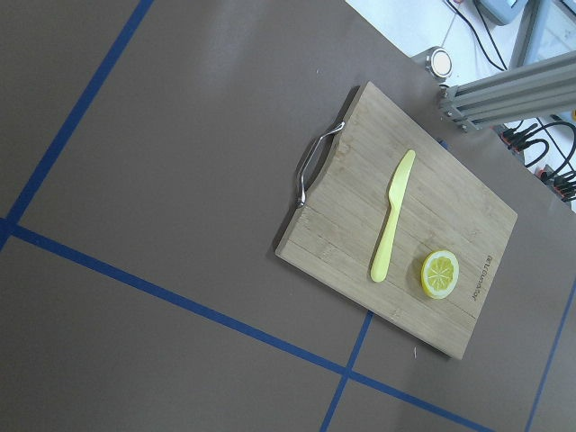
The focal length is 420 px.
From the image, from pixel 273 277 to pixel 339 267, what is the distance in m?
0.081

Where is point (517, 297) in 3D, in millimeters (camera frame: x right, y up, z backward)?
(364, -126, -666)

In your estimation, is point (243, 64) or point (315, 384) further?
point (315, 384)

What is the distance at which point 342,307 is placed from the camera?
1.698ft

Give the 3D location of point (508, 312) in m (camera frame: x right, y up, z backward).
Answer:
(0.345, -0.148, -0.657)

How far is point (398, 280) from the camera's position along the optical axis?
0.536 meters

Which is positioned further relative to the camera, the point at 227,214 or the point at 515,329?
the point at 515,329

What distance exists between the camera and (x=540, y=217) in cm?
68.8

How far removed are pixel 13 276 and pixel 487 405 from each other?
2.155 feet

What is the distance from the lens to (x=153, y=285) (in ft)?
1.362

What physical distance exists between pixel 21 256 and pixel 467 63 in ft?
2.418

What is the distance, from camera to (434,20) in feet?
2.330

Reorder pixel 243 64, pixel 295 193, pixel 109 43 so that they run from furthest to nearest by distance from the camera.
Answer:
pixel 295 193 → pixel 243 64 → pixel 109 43

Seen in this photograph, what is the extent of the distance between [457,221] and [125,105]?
17.51 inches

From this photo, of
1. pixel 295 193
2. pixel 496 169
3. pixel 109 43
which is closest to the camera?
pixel 109 43

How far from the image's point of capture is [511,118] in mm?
529

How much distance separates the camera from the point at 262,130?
46.3cm

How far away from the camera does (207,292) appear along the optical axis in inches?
17.31

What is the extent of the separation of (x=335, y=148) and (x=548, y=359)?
0.549m

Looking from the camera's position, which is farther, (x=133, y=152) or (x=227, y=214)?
(x=227, y=214)

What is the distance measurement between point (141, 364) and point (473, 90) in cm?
50.7

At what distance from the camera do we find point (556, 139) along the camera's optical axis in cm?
81.9

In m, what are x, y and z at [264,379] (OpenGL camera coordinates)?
(-0.027, -0.181, -0.471)
